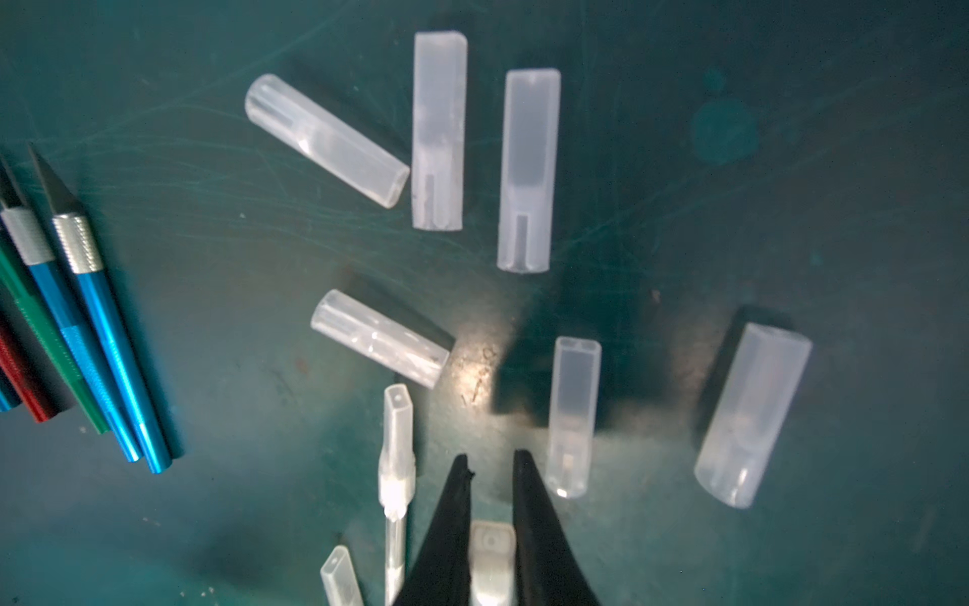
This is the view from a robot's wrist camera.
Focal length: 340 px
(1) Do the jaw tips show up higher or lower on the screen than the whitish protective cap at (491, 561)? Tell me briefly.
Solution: The jaw tips are higher in the shot.
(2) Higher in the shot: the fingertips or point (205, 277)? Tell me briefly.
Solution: Point (205, 277) is higher in the shot.
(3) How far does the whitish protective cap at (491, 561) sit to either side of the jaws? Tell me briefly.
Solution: Roughly 0.1 centimetres to the right.
